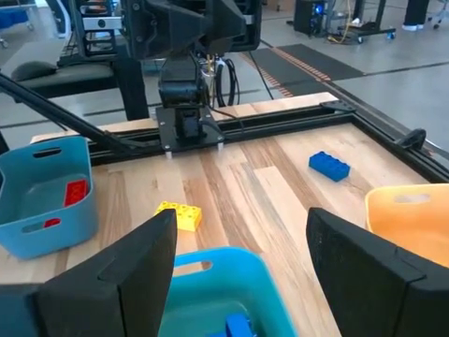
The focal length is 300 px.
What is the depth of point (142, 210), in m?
0.489
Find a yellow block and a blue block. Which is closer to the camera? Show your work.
Yellow block: pixel (187, 212), depth ≈ 44.6 cm
Blue block: pixel (325, 163), depth ≈ 53.2 cm
Comparison: 44.6 < 53.2
Closer: yellow block
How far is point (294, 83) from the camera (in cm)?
327.3
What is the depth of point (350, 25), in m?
4.663
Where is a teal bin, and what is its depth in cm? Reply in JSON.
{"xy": [44, 221], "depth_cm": 38.1}
